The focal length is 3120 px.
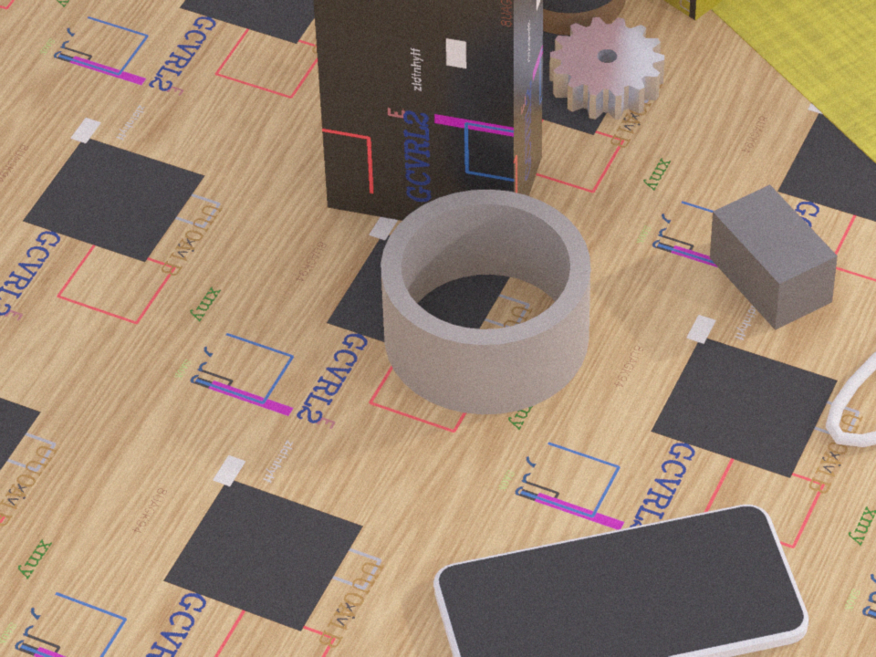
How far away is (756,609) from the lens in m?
1.323

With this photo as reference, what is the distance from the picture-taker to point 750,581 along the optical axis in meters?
1.332

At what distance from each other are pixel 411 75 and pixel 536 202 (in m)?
0.082

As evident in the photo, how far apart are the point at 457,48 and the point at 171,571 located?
0.865 ft

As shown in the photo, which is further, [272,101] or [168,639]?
[272,101]

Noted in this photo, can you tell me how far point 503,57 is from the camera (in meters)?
1.386

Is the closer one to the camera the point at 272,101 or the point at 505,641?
the point at 505,641

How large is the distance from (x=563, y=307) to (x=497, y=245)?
7.4 cm

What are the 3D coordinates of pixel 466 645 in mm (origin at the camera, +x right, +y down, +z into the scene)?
(12, 133, 1313)

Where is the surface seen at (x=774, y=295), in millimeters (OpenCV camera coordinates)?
(153, -15, 1422)

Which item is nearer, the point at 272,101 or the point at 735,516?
the point at 735,516

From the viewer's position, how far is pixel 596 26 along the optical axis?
1.548 meters

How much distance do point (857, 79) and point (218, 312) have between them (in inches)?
13.46

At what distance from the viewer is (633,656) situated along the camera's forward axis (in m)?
1.308

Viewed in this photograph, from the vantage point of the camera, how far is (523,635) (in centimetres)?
131.6

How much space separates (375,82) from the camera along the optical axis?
1.419 m

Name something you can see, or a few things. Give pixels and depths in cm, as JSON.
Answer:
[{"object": "phone", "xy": [630, 593], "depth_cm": 132.9}, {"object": "block", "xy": [773, 256], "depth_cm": 142.3}]

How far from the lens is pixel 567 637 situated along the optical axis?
131.5 centimetres
